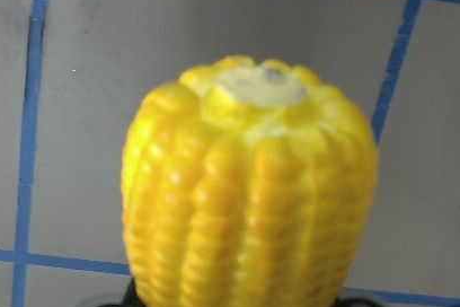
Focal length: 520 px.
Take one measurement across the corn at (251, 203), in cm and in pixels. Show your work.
Actual size ≈ 4.4 cm
Opposite edges: (123, 203), (370, 203)
Size in pixels = 370 - 123 = 247 px
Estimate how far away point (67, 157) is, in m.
0.369
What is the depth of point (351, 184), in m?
0.086
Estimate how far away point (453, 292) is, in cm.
41.1
